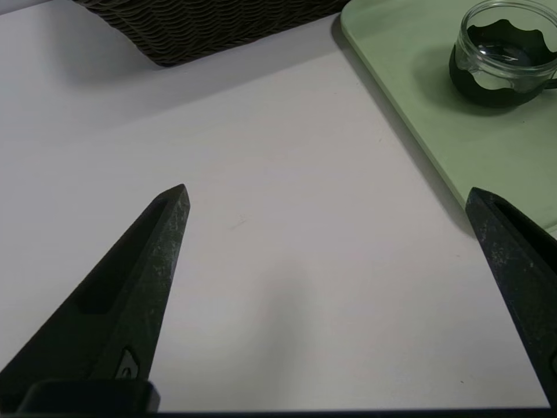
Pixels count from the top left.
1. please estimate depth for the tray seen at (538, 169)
That's 25.6 cm.
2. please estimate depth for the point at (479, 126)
That's 27.8 cm.
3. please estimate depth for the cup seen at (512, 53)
That's 28.8 cm.
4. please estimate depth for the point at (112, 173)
That's 30.2 cm.
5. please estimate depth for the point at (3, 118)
That's 34.5 cm.
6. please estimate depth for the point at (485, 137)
That's 27.3 cm.
